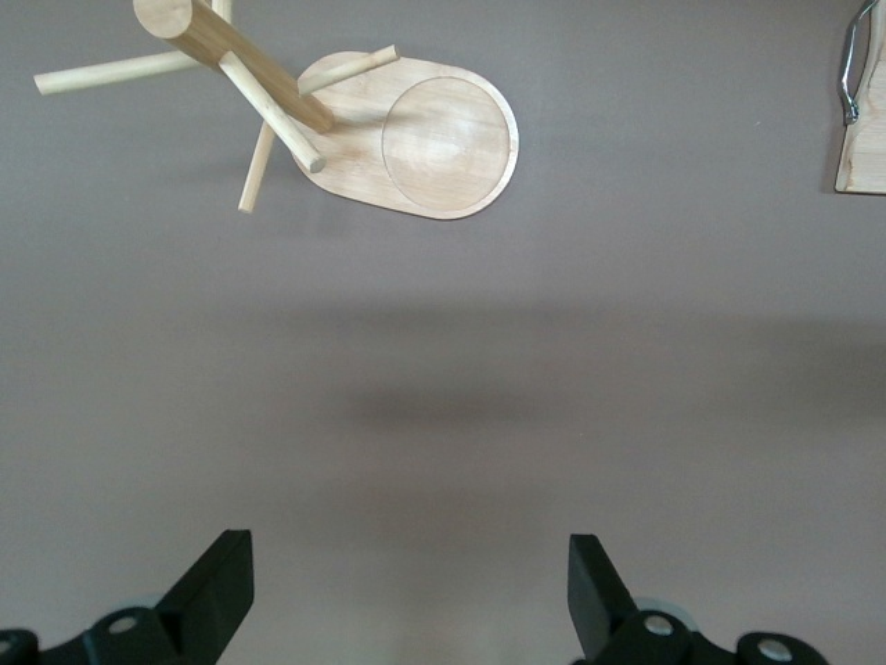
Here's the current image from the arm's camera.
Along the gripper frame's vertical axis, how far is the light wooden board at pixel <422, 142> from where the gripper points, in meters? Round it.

0.22 up

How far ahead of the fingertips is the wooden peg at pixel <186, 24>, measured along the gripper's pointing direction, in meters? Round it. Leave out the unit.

0.07

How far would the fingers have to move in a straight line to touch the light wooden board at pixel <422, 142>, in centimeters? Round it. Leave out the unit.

42

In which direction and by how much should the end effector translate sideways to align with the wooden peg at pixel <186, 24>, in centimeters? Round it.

10 to the left

